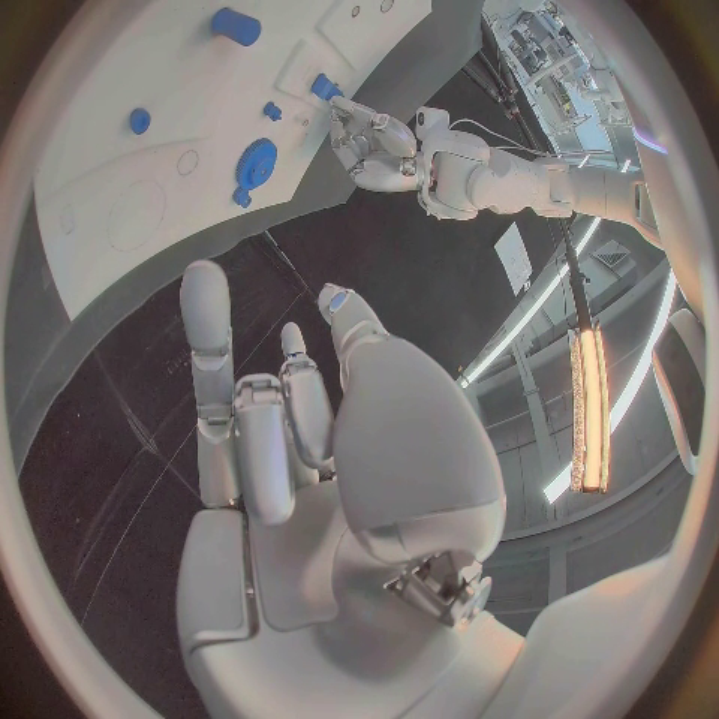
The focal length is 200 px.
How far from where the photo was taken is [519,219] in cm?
85.5

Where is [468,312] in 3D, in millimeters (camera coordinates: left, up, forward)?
(-665, 210, 1039)

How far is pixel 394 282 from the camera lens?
1012mm

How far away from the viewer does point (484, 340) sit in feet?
3.54

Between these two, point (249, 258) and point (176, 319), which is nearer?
point (176, 319)

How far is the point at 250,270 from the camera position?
821 millimetres

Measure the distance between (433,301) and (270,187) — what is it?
37.60 inches

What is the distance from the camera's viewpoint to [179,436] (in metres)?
0.50

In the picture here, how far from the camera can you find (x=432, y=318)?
1.06 m

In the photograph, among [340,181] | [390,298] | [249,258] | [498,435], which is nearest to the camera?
[340,181]

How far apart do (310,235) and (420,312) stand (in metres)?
0.66

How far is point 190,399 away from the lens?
556mm

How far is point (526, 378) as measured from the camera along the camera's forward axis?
6.573 feet

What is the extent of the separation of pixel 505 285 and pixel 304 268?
1.16m

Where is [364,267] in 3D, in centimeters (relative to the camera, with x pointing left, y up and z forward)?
(-6.4, 37.2, 99.5)

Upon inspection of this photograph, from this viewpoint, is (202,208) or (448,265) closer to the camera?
(202,208)

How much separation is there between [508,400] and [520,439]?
0.50m

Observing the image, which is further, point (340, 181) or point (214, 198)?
point (340, 181)

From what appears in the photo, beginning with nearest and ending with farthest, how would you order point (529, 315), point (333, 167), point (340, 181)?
point (333, 167)
point (340, 181)
point (529, 315)

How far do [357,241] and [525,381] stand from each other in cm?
251.0

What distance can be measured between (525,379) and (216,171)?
3.02m

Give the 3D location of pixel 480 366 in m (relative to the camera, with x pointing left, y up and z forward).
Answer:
(-1.601, -0.082, 2.239)

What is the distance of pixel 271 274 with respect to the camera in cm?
89.4
